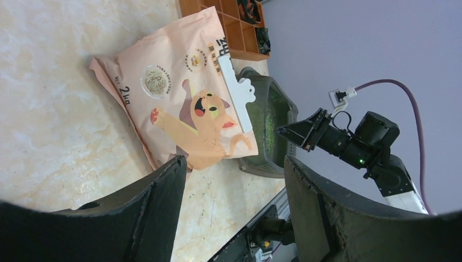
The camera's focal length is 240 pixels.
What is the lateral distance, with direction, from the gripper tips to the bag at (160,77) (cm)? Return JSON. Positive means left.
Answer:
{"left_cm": 11.5}
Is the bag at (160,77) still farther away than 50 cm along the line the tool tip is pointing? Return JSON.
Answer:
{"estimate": false}
